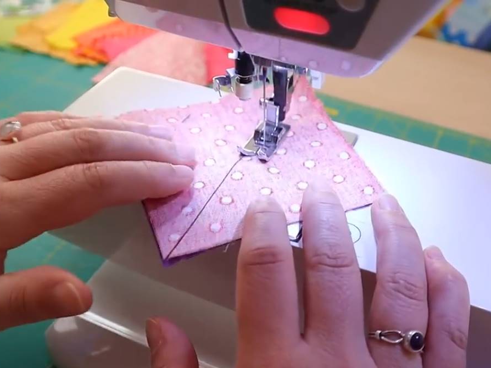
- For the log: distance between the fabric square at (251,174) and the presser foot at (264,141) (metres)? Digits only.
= 0.020
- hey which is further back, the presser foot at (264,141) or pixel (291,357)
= presser foot at (264,141)
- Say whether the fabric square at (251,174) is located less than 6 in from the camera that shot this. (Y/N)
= N.
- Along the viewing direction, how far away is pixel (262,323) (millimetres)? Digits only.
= 256
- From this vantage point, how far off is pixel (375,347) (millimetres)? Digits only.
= 263
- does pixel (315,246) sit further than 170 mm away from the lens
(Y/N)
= Y.
